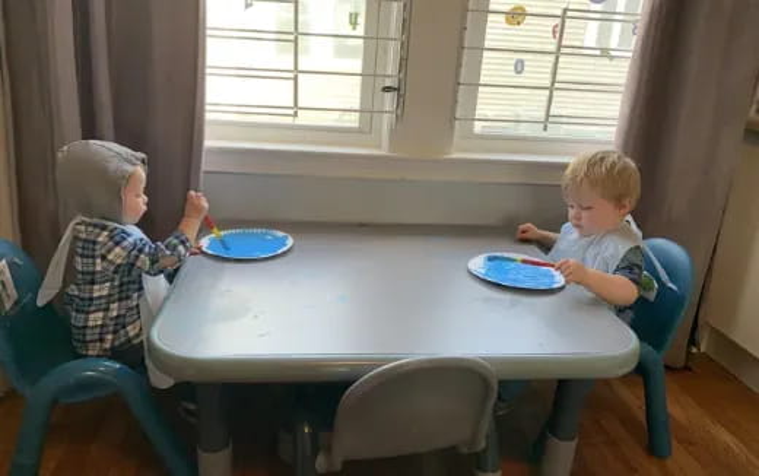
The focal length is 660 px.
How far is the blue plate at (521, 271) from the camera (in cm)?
148.7
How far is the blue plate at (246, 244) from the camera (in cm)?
156.0
